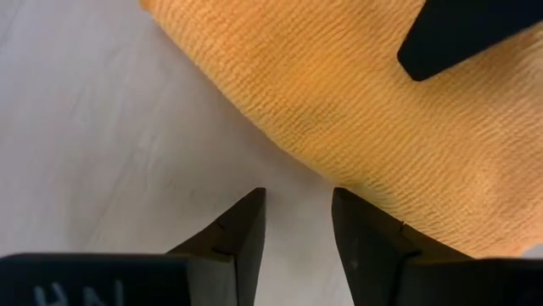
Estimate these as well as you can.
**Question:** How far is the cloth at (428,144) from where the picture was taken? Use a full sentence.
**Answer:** The range from the camera to the cloth is 101 millimeters.

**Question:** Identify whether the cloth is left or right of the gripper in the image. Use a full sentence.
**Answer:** Relative to my fingers, the cloth is on my right.

